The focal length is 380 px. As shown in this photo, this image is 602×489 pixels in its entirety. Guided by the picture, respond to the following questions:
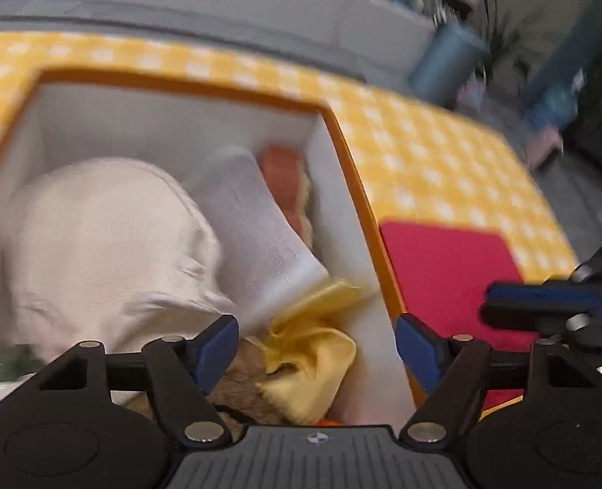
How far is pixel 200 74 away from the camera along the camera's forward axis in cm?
42.7

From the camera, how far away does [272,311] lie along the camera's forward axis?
0.663 ft

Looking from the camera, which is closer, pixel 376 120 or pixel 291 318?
pixel 291 318

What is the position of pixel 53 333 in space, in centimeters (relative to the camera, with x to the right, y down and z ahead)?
(-13.4, 4.8, 16.9)

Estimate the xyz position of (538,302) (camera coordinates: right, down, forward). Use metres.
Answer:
(0.107, 0.027, 0.147)

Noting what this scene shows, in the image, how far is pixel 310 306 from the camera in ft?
0.663

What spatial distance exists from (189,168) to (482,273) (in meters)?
0.225

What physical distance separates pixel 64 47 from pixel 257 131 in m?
0.337

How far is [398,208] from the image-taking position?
1.369 feet

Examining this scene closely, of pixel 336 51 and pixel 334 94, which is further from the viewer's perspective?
pixel 336 51

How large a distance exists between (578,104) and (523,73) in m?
0.576

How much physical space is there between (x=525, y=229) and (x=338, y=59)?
1337 mm

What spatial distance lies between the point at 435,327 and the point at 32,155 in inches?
10.52

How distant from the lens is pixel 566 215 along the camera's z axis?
164.5 centimetres

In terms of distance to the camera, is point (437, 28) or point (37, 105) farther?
point (437, 28)

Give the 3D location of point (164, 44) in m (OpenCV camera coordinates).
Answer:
(-0.188, -0.267, 0.438)

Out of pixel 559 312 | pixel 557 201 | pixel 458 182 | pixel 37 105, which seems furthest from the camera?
pixel 557 201

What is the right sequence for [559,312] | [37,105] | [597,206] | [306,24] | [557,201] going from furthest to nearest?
[597,206]
[557,201]
[306,24]
[37,105]
[559,312]

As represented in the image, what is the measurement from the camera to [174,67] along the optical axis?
0.417m

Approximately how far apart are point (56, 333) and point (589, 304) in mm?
260

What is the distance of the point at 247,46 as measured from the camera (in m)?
1.344

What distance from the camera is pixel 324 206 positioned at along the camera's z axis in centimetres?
26.4

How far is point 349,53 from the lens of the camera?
1.635 metres
